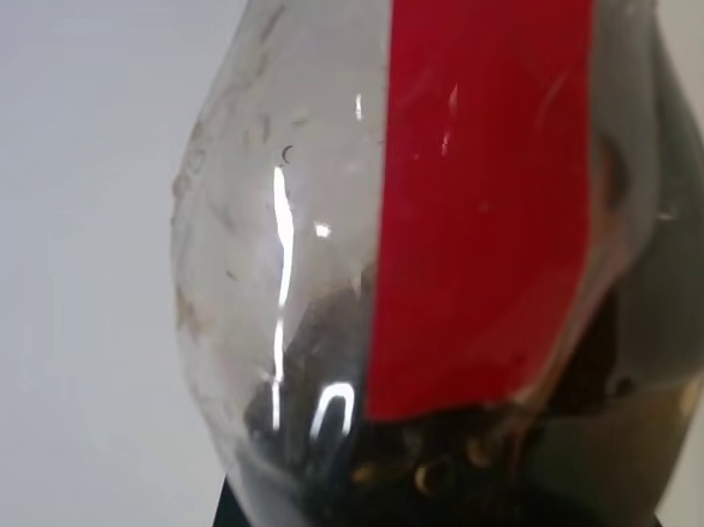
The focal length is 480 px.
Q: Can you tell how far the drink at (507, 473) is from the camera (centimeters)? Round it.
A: 6 centimeters
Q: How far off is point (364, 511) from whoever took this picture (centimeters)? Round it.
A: 6 centimeters
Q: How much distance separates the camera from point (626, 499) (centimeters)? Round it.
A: 10 centimeters
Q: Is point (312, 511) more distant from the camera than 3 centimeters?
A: yes
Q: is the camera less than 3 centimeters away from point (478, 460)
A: no
